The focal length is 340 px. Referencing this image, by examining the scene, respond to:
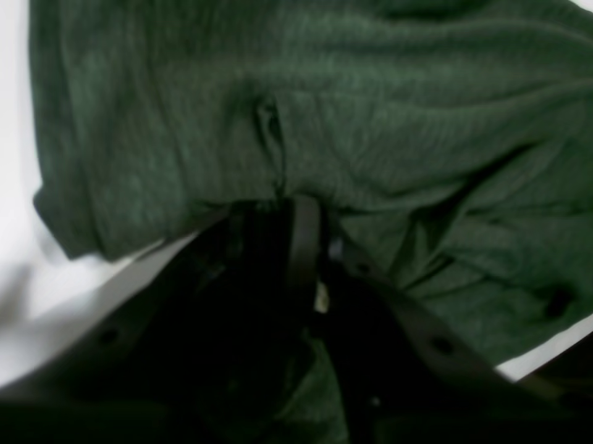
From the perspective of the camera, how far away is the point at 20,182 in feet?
0.280

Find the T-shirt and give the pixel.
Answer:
(370, 92)

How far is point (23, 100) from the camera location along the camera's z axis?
82mm

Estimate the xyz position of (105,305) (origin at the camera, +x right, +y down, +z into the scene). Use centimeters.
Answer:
(-5.7, 2.5, 9.6)

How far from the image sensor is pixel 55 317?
9.6 centimetres

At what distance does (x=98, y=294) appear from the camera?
9.5cm

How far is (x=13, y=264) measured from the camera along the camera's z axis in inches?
3.49

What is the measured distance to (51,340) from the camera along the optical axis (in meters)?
0.097

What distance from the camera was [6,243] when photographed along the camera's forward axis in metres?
0.087

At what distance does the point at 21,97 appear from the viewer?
0.082 meters
